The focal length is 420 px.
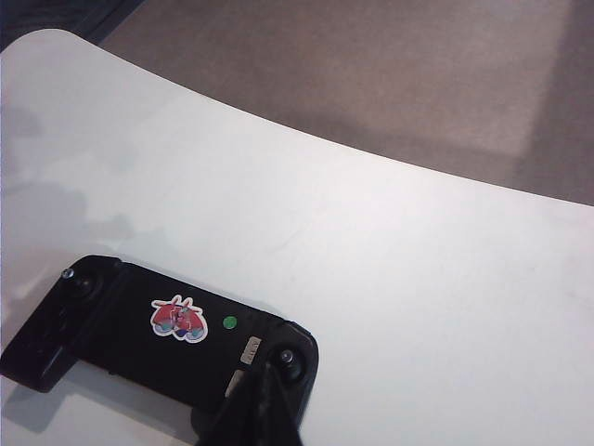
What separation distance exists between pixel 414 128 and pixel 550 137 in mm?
421

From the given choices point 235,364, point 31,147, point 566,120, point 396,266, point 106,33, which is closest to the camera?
point 235,364

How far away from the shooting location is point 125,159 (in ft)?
1.43

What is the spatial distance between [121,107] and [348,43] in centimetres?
129.9

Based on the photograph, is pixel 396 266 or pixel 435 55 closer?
pixel 396 266

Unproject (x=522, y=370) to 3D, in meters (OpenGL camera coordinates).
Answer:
(0.167, -0.113, -0.322)

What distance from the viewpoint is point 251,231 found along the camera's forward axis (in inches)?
15.29

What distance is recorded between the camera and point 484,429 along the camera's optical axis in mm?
305

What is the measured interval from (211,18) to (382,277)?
166.2 centimetres

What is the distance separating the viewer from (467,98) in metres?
1.43

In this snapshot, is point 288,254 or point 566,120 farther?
point 566,120

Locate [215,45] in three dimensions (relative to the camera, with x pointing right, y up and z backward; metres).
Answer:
(-0.334, 0.677, -1.634)

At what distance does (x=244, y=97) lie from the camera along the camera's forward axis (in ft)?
4.93

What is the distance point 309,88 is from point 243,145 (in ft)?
3.73

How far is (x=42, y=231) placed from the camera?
0.40 meters

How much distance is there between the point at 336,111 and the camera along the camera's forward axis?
1.44 metres

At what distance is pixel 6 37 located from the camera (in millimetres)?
1460
